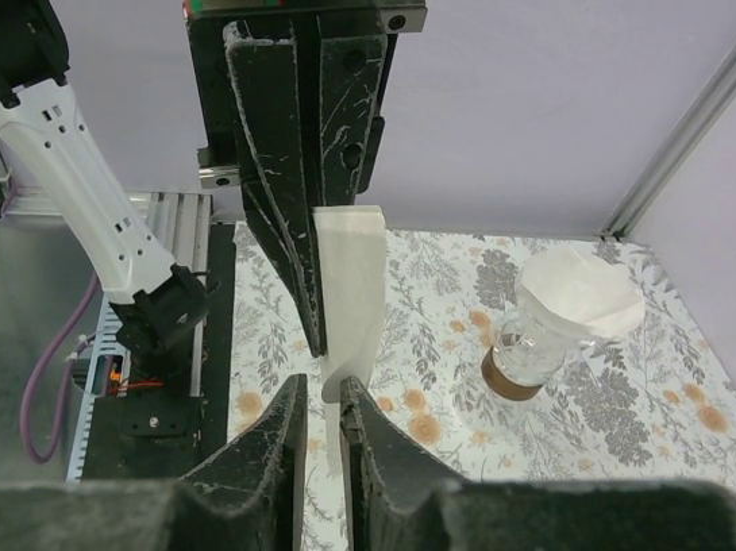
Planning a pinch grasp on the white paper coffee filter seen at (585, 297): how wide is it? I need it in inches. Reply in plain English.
To grasp the white paper coffee filter seen at (585, 297), the gripper must open about 4.7 in.

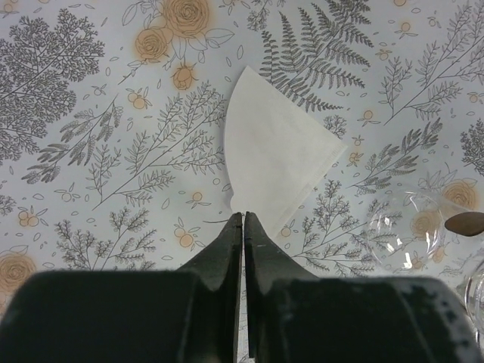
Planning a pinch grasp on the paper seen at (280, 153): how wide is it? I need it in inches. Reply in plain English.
To grasp the paper seen at (280, 153), the gripper must open about 3.9 in.

